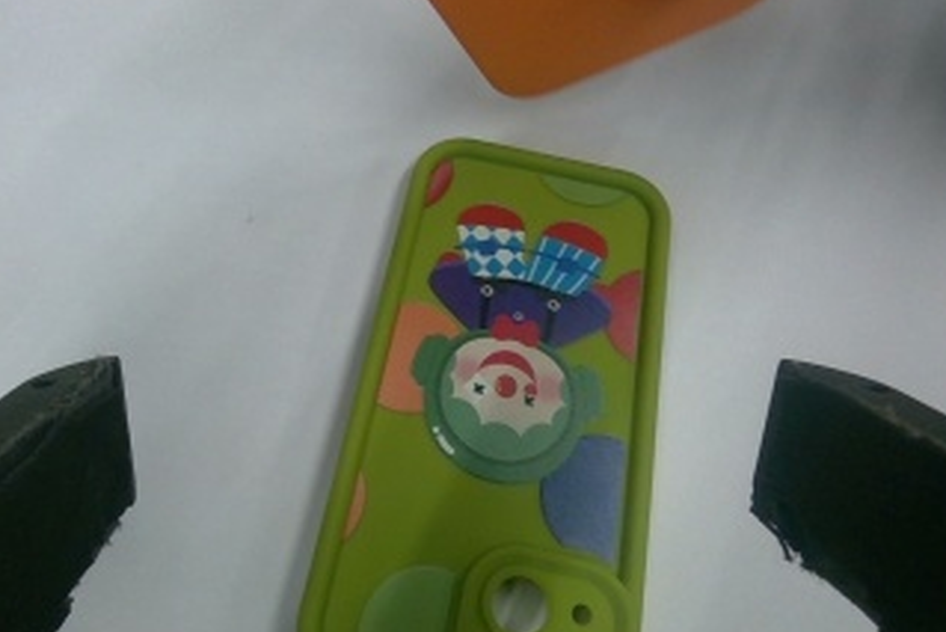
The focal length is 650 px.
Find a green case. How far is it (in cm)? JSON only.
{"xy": [475, 597], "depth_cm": 14.5}
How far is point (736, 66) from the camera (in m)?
0.219
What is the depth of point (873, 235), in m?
0.196
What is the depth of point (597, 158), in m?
0.205
